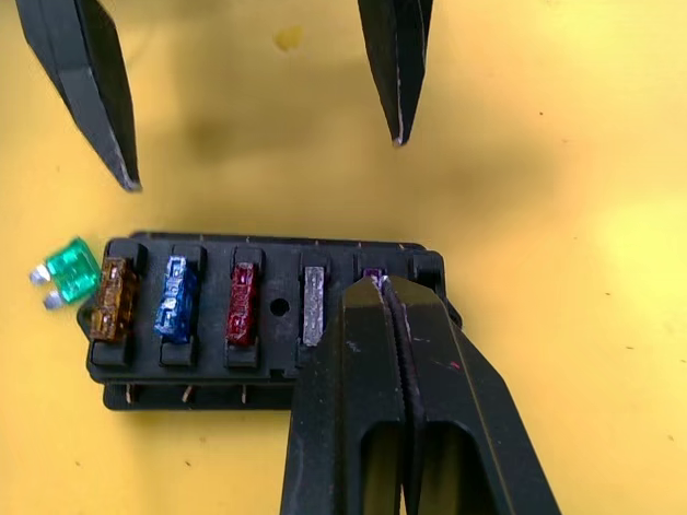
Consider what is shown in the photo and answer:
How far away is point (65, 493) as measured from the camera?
0.363ft

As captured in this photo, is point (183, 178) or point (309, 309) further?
point (183, 178)

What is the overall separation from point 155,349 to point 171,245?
0.026m

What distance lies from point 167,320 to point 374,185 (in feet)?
0.262

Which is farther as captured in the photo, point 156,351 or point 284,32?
point 284,32

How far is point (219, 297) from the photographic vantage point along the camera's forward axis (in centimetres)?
10.6

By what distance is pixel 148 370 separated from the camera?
0.100 metres

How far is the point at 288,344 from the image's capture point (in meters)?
0.102

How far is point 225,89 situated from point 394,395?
134 millimetres

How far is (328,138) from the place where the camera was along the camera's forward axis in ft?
0.492

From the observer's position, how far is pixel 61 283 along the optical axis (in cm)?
12.6

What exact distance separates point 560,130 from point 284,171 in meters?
0.103

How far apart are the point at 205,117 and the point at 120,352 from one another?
0.089 meters

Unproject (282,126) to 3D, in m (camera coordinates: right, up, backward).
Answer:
(-0.021, 0.046, -0.151)

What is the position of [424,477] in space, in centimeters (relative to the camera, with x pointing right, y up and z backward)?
(1.2, -3.2, -6.2)

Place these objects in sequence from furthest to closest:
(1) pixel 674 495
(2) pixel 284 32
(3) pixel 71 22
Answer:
(2) pixel 284 32 > (1) pixel 674 495 > (3) pixel 71 22

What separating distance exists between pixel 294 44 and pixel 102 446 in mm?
149

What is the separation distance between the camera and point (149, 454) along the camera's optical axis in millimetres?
115

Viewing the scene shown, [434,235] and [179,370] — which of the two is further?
[434,235]

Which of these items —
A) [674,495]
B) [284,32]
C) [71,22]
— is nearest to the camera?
[71,22]

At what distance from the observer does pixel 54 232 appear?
0.435 ft

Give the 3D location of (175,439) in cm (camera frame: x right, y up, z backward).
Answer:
(-4.6, -5.0, -11.7)

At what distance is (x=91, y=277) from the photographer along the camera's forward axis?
0.127m
